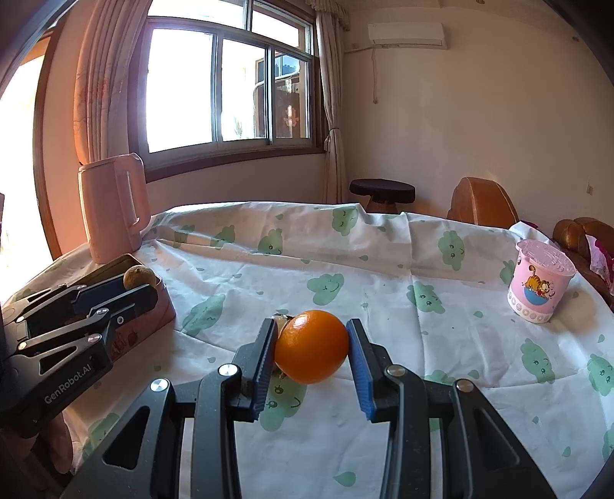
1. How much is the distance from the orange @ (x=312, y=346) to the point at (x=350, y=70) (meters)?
Taking depth into account, the orange @ (x=312, y=346) and the point at (x=350, y=70) are 2.784 meters apart.
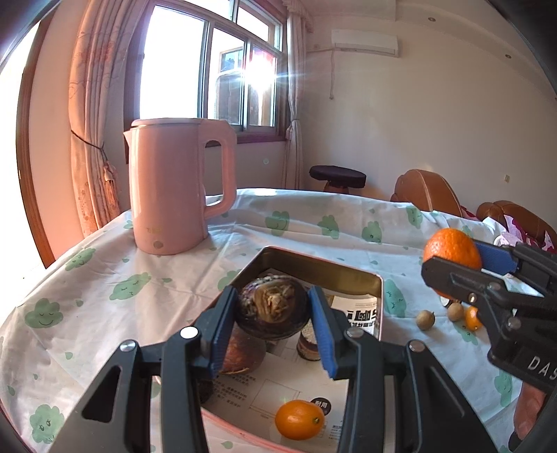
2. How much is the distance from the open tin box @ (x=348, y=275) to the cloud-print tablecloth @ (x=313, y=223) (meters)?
Taking depth into account, the open tin box @ (x=348, y=275) and the cloud-print tablecloth @ (x=313, y=223) are 0.178 meters apart.
